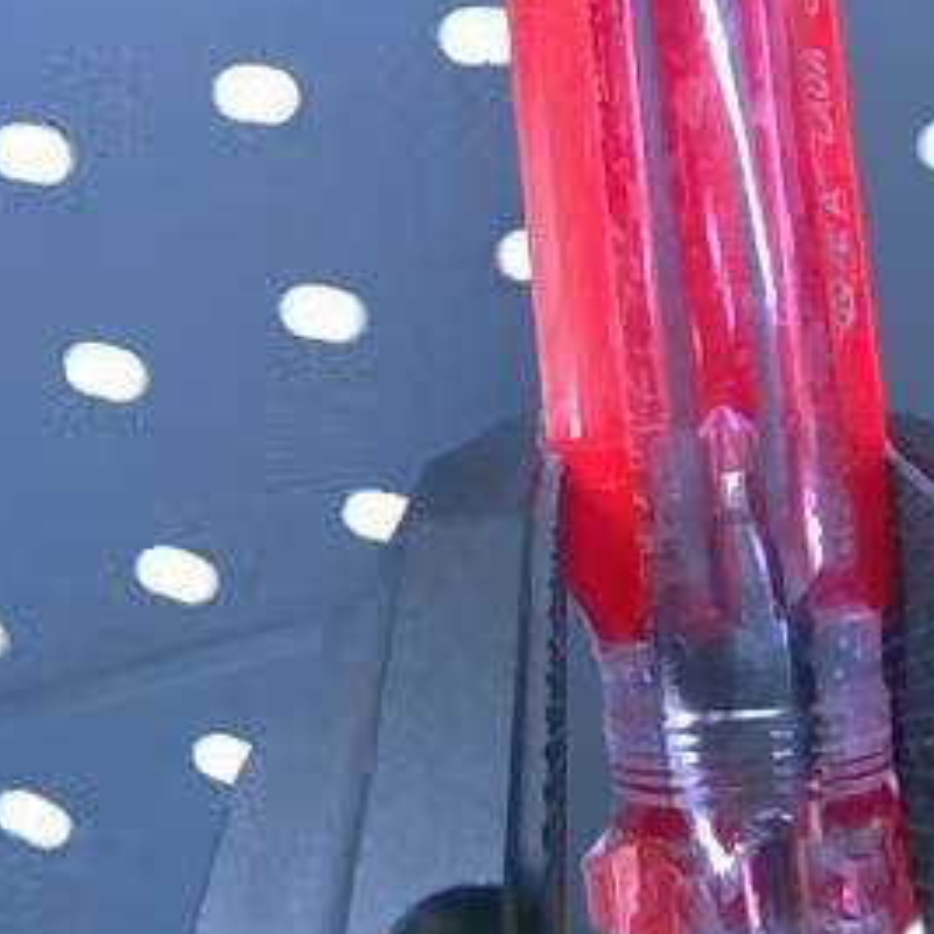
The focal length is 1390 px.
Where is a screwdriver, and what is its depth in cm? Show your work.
Location: (715, 421)
Endpoints: (548, 438), (882, 407)
Apparent span = sqrt((882 - 548)**2 + (438 - 407)**2) = 335 px
Real span ~ 2.2 cm
Distance from the camera = focal length * real span / apparent span = 1390 * 2.2 / 335 = 9.1 cm
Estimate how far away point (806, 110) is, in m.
0.090
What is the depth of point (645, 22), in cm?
8.8
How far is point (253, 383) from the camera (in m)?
0.142
